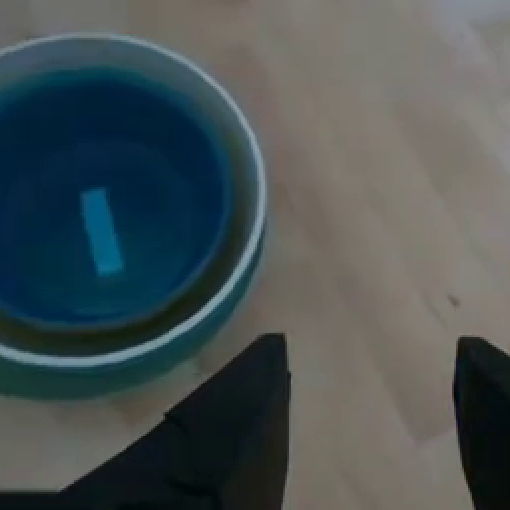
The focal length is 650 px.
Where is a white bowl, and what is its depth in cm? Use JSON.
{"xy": [238, 154], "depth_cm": 28.8}
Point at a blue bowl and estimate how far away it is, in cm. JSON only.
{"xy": [84, 196], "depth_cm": 31.1}
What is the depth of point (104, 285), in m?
0.298
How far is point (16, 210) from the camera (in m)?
0.298
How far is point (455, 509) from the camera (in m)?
0.328
